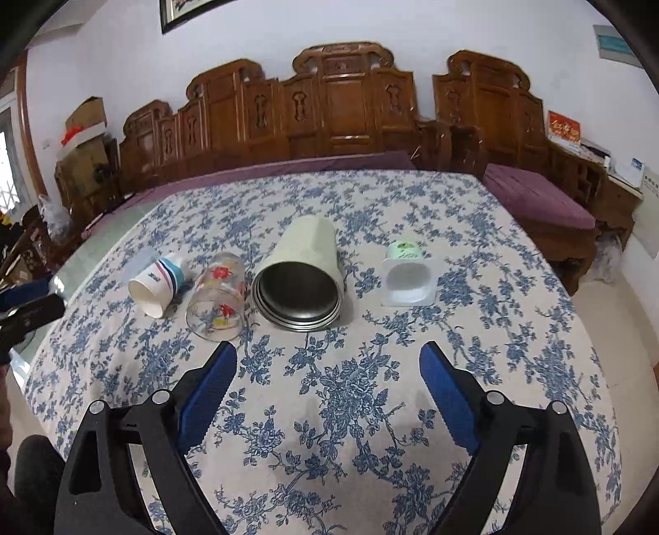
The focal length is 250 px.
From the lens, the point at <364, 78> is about 38.2 in away.
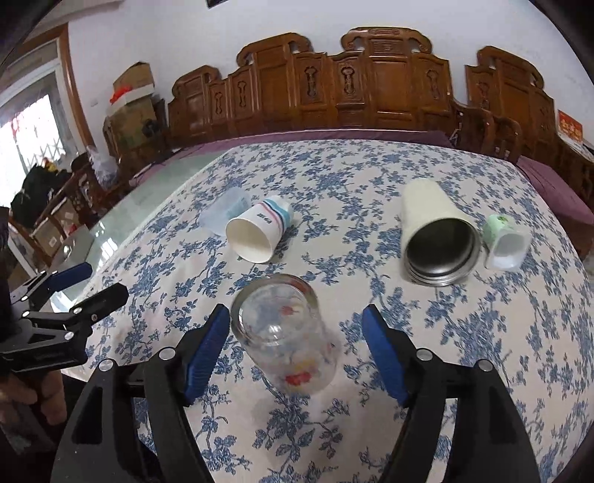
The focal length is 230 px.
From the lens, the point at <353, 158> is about 20.1 in away.
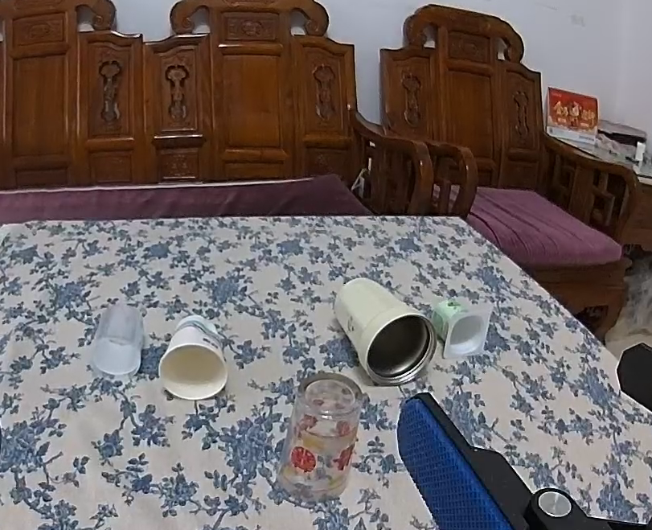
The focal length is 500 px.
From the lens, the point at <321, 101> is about 62.3 in away.
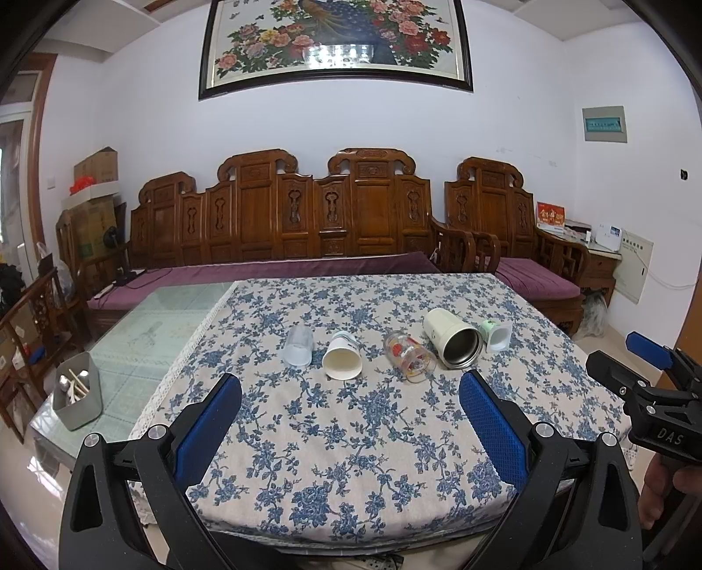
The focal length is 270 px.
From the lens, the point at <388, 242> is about 60.7 in away.
